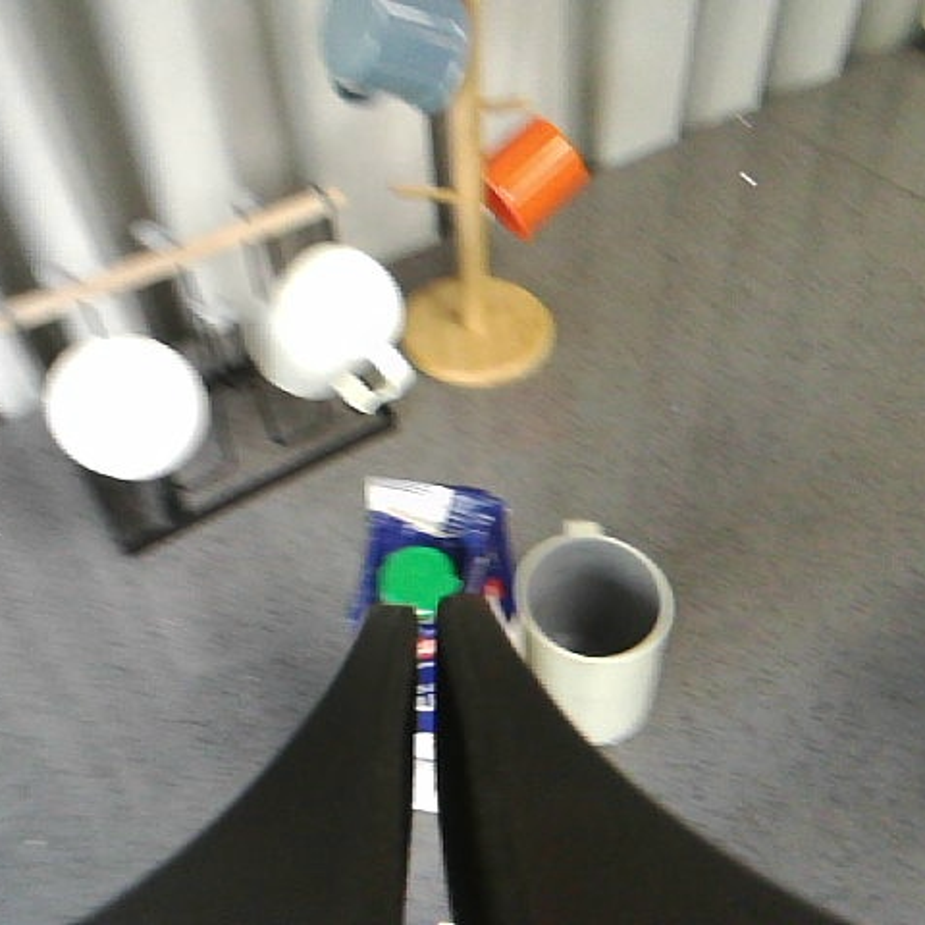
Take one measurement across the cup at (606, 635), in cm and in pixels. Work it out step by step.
Real size ≈ 11.0 cm
Opposite edges: (535, 546), (655, 695)
Size in pixels = √((655 - 535)² + (695 - 546)²) = 191 px
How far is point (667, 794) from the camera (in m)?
0.535
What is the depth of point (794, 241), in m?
0.875
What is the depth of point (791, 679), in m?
0.579
